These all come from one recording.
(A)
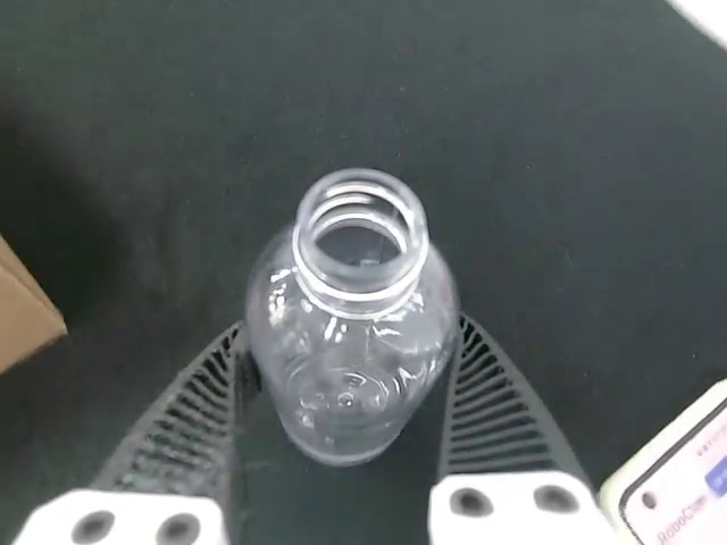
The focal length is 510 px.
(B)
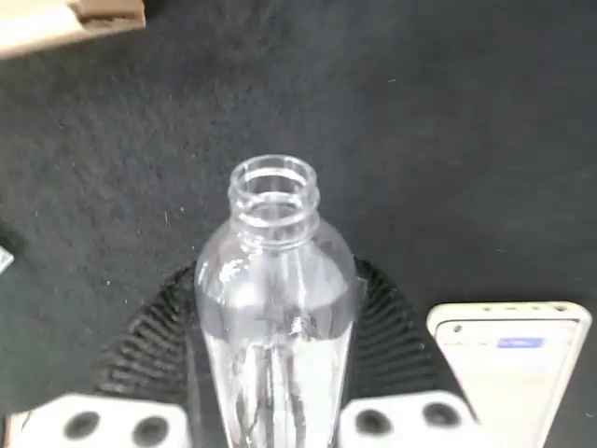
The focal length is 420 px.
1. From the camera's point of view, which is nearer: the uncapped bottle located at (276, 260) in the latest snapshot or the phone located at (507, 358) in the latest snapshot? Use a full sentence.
Weighing the uncapped bottle located at (276, 260) in the latest snapshot against the phone located at (507, 358) in the latest snapshot for camera distance, the nearer is the uncapped bottle.
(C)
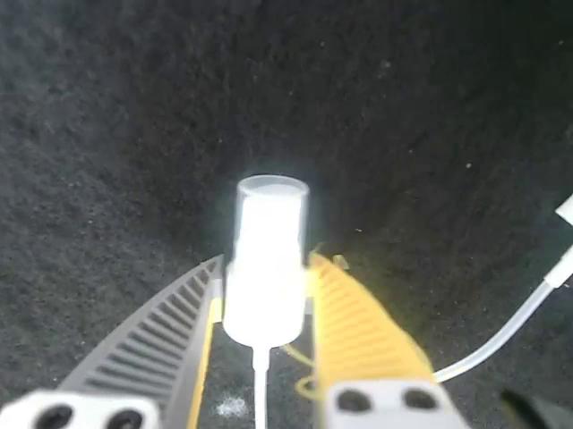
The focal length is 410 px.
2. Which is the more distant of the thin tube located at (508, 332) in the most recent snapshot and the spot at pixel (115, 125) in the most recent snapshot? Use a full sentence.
Ranking the thin tube located at (508, 332) in the most recent snapshot and the spot at pixel (115, 125) in the most recent snapshot by depth, the farther comes out as the thin tube located at (508, 332) in the most recent snapshot.
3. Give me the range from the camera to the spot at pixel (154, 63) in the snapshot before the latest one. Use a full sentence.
In camera coordinates, the spot at pixel (154, 63) in the snapshot before the latest one has a depth of 16.9 cm.
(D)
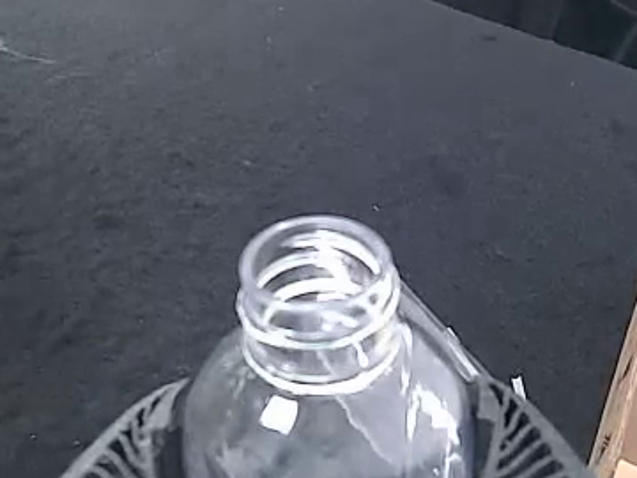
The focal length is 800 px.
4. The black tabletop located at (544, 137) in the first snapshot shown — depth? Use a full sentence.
The black tabletop located at (544, 137) in the first snapshot shown sits 24.7 cm from the camera.
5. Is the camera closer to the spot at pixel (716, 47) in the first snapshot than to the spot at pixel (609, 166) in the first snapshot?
no
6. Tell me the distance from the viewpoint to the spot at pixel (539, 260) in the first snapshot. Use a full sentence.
In camera coordinates, the spot at pixel (539, 260) in the first snapshot has a depth of 21.6 cm.
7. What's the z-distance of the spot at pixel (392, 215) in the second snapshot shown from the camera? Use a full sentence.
Judging by eye, the spot at pixel (392, 215) in the second snapshot shown is 19.5 cm from the camera.
